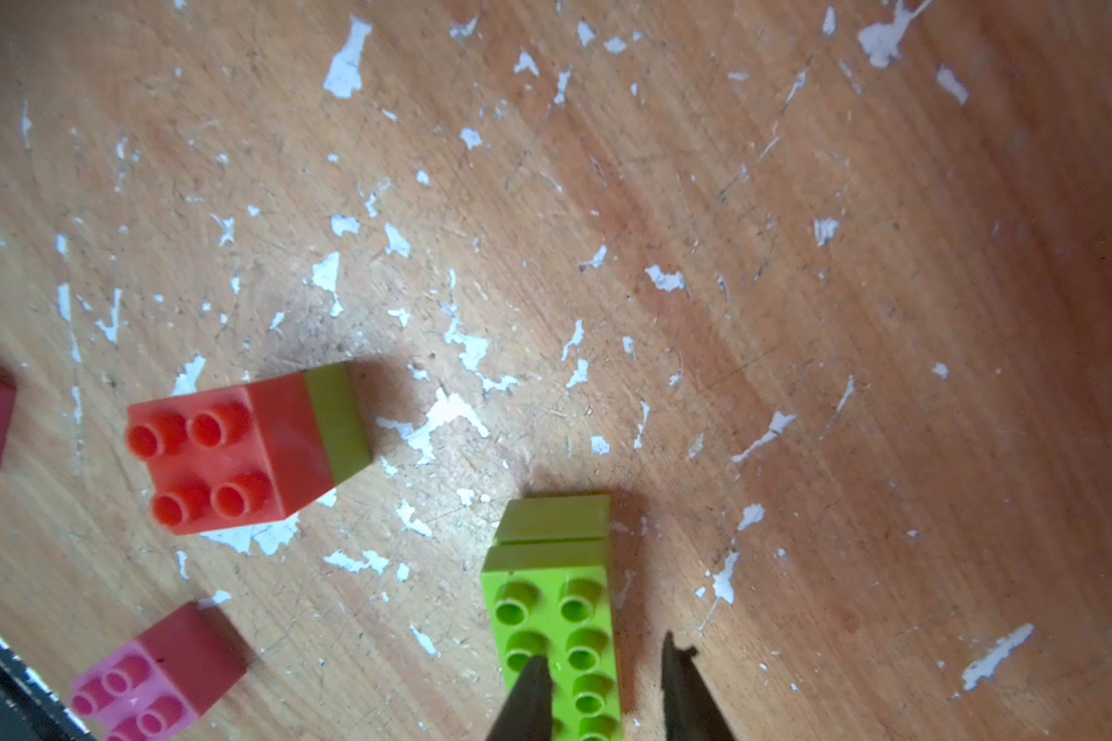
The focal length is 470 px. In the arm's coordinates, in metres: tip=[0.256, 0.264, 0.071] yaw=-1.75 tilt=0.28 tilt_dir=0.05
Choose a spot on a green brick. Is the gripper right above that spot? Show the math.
Green brick: at (560, 641)
Spot straight below the gripper: (617, 604)
Gap right in the picture ~ -0.014 m
Gap up in the picture ~ -0.010 m
Picture right, in the arm's axes = (cos(yaw), sin(yaw)) = (cos(-1.75), sin(-1.75)) = (-0.178, -0.984)
Picture up, in the arm's axes = (-sin(yaw), cos(yaw)) = (0.984, -0.178)
Move = gap right * picture right + gap up * picture up = -0.014 * (-0.178, -0.984) + (-0.010) * (0.984, -0.178) = (-0.007, 0.016) m
Target = tip + move = (0.256, 0.264) + (-0.007, 0.016) = (0.249, 0.280) m
Length of the move = sqrt((-0.007)**2 + 0.016**2) = 0.017 m
Lined up (within 0.02 m)? 0.017 < 0.02, so yes
